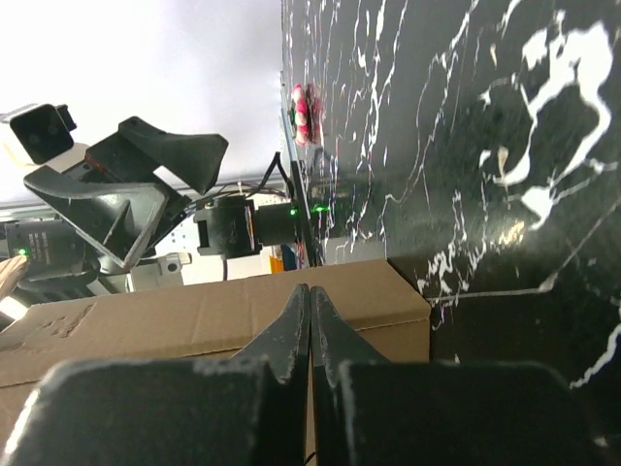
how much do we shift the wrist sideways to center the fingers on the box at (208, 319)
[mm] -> 41 mm left
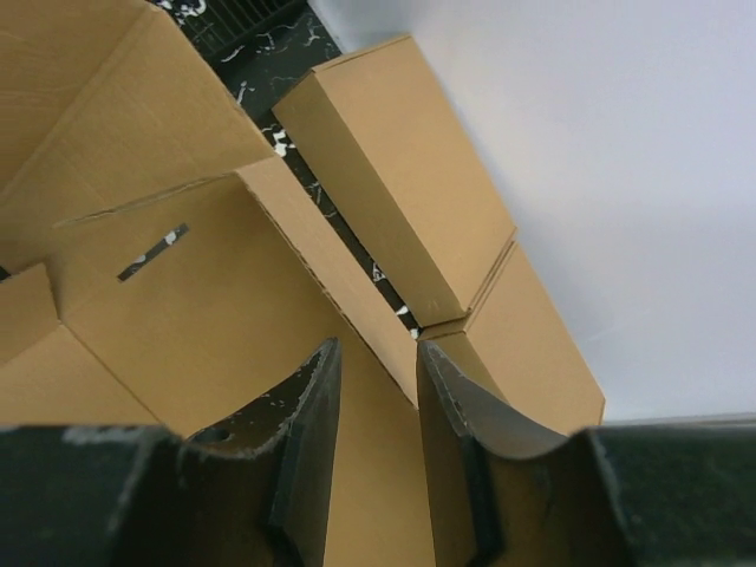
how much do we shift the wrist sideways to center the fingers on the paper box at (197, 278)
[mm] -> 87 mm left
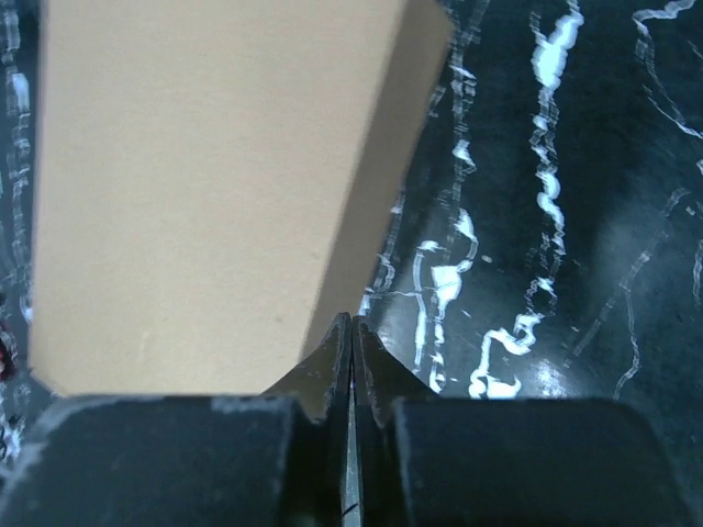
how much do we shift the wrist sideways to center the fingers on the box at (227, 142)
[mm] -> 52 mm left
